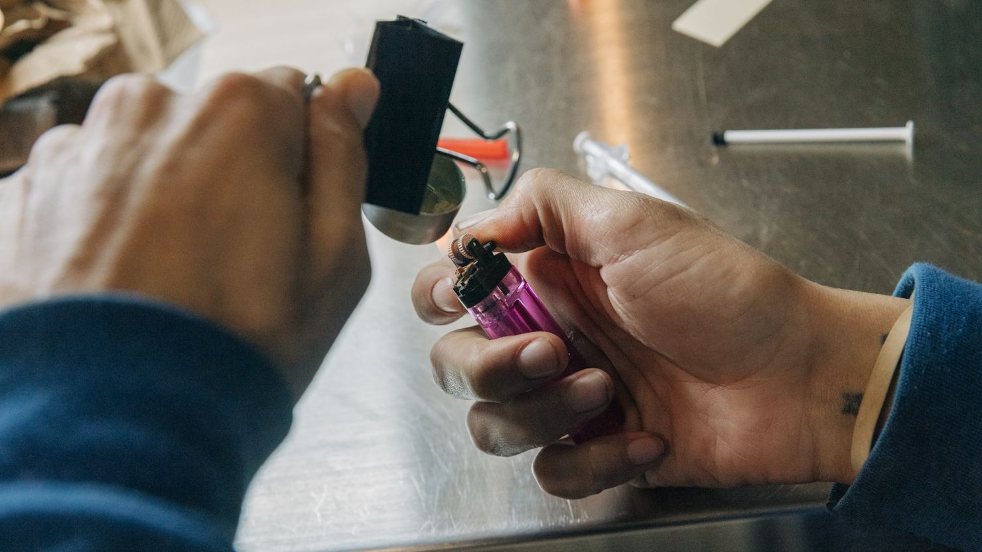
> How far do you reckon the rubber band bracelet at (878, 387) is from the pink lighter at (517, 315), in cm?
Estimated: 11.3 cm.
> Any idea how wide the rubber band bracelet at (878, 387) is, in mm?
7 mm, roughly.
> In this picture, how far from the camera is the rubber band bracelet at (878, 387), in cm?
Roughly 32.8 cm.
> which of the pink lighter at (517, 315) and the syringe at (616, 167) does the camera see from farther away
My answer is the syringe.
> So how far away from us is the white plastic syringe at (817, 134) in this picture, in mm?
The camera is 438 mm from the white plastic syringe at (817, 134).
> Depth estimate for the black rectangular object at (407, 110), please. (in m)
Looks like 0.302 m.
